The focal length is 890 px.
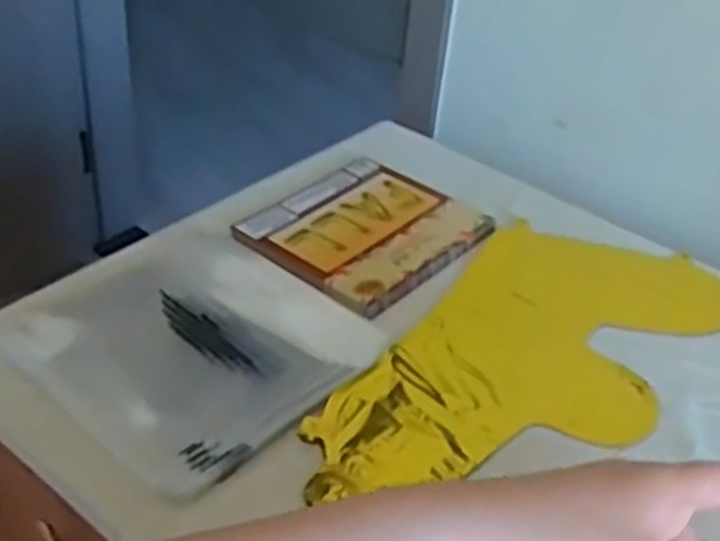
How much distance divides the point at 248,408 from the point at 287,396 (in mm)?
30

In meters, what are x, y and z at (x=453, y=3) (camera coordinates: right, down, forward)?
(0.116, -0.332, 1.111)

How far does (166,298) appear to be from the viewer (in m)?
0.703

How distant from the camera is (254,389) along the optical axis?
0.639 metres

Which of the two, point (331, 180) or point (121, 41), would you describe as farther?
point (121, 41)

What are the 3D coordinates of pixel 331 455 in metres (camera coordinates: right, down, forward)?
(-0.020, 0.128, 0.618)

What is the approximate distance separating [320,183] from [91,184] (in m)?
1.263

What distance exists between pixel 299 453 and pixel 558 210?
0.403 meters

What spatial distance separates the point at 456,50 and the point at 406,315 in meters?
0.520

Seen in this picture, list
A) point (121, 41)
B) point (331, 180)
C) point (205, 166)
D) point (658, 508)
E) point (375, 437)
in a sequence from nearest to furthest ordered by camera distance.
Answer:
point (658, 508), point (375, 437), point (331, 180), point (121, 41), point (205, 166)

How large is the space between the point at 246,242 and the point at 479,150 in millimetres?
483

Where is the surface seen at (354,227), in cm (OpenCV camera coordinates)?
(-0.5, -4.0, 83.0)

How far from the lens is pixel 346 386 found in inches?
25.85

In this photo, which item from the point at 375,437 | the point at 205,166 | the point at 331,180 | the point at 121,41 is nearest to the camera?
the point at 375,437

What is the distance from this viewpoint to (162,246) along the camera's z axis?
2.533 ft

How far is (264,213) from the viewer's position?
32.73 inches

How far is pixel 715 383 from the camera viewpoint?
710 millimetres

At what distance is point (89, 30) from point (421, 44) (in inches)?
35.79

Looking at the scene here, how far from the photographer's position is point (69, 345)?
0.660 meters

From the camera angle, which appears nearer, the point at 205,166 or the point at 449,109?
the point at 449,109

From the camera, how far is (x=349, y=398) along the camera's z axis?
25.62 inches

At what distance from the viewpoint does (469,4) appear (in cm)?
110.7

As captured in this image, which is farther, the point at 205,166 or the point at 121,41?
the point at 205,166
